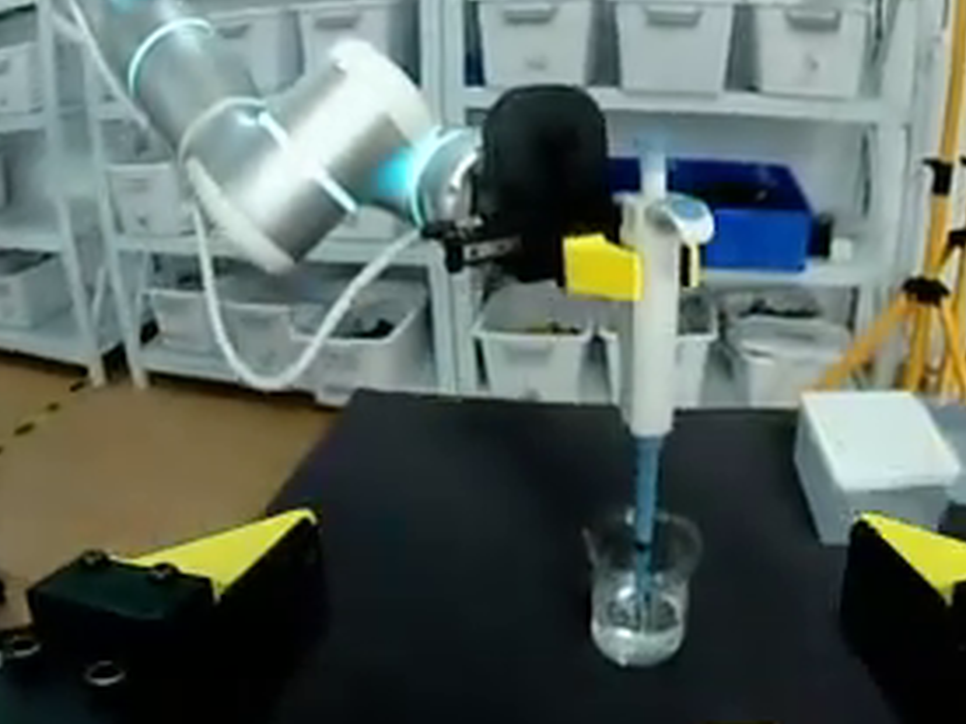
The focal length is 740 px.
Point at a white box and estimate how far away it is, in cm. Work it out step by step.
Location: (670, 33)
Endpoints: (619, 41), (728, 45)
Size in pixels = sqrt((728 - 619)^2 + (45 - 41)^2) = 109 px
True size: about 24.5 cm
Distance = focal length * true size / size in pixels = 740 * 24.5 / 109 = 166.3 cm
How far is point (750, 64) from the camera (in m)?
1.744
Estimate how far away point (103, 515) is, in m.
1.537
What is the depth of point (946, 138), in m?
1.539
